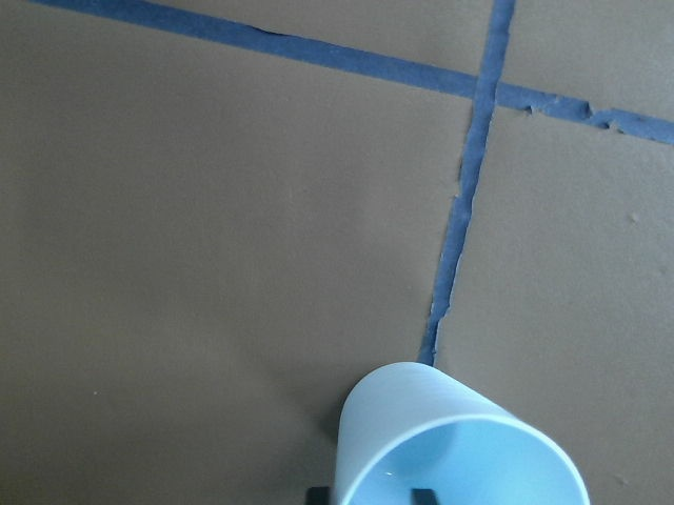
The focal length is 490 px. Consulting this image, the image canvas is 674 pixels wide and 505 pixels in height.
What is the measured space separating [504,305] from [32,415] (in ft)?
0.69

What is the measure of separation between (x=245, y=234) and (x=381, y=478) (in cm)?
12.3

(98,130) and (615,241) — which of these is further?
(615,241)

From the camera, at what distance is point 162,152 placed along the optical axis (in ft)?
0.67

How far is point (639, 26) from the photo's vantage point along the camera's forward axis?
0.706 feet

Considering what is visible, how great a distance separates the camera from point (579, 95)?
0.22 m

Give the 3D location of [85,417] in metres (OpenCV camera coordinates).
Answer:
(-0.108, 0.070, 0.210)

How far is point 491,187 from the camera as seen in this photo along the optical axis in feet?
0.71

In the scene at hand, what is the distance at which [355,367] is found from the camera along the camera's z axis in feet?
0.71

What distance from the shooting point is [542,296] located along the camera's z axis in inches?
8.76

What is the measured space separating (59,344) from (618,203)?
25.3 cm

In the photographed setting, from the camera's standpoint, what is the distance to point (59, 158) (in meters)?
0.20

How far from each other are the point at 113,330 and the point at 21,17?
132 mm

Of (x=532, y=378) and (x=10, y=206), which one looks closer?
(x=10, y=206)

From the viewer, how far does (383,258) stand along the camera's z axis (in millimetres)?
215

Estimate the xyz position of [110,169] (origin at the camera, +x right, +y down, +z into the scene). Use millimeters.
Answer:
(-94, -35, 202)

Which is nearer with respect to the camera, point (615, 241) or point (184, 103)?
point (184, 103)

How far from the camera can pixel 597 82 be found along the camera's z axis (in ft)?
0.71

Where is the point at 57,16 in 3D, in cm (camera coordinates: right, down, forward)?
(-11.2, -9.6, 19.5)

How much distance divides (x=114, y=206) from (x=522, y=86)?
18.2cm

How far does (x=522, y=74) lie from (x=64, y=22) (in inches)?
7.53
